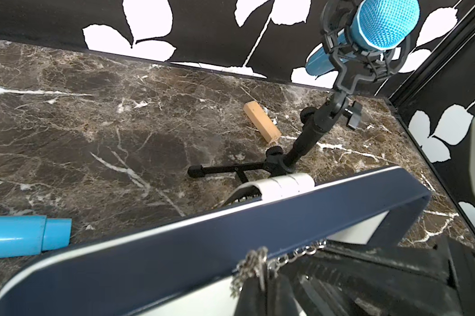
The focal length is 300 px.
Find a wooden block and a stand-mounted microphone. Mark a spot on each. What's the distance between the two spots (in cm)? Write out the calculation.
Wooden block: at (263, 127), depth ≈ 49.5 cm
Stand-mounted microphone: at (386, 18), depth ≈ 25.4 cm
Gap across the image ≈ 14.1 cm
Depth gap = 49.5 - 25.4 = 24.1 cm
Total distance = √(gap across the image² + depth gap²) = √(14.1² + 24.1²) = 27.9 cm
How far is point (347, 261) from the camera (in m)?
0.136
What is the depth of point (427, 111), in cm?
78.0
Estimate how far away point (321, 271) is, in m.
0.142
